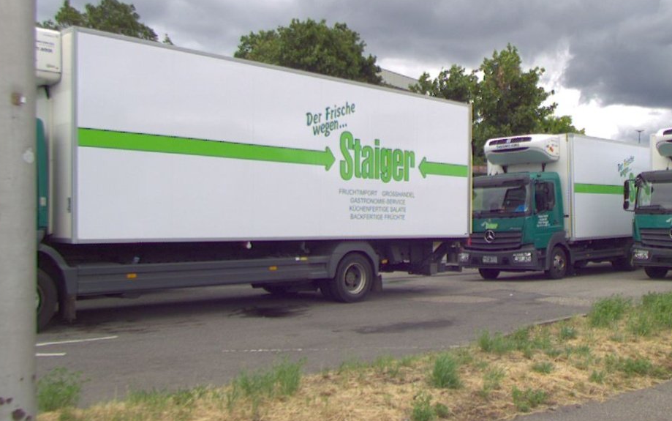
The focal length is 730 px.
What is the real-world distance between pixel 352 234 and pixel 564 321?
4499 millimetres

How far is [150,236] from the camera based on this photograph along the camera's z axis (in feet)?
33.1

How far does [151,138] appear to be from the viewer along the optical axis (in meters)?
10.1

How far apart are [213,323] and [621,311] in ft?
17.8

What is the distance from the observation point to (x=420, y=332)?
8788 millimetres

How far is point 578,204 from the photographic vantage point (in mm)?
17458

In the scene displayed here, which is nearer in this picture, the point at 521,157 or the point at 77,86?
the point at 77,86

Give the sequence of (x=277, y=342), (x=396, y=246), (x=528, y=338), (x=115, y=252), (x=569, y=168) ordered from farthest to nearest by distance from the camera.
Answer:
(x=569, y=168) > (x=396, y=246) > (x=115, y=252) > (x=277, y=342) > (x=528, y=338)

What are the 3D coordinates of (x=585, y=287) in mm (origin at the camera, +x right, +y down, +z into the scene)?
(4891, 1452, 13749)

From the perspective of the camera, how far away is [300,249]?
12.1 meters

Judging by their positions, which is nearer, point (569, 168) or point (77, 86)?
point (77, 86)

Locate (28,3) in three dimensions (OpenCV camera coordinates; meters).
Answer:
(-1.57, -1.03, 3.98)

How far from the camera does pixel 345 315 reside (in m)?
10.4

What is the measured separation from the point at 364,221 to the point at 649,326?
232 inches

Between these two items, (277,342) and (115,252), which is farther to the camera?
(115,252)

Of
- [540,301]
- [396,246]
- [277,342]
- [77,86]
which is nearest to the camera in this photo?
[277,342]

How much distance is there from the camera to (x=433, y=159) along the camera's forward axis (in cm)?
1378

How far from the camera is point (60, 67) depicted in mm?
9706

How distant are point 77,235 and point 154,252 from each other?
5.17ft

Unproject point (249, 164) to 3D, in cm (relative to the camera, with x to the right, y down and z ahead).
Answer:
(-127, -66, 1113)

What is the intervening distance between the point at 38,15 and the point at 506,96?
143ft

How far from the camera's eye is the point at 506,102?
4536 centimetres

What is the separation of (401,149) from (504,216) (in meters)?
4.75
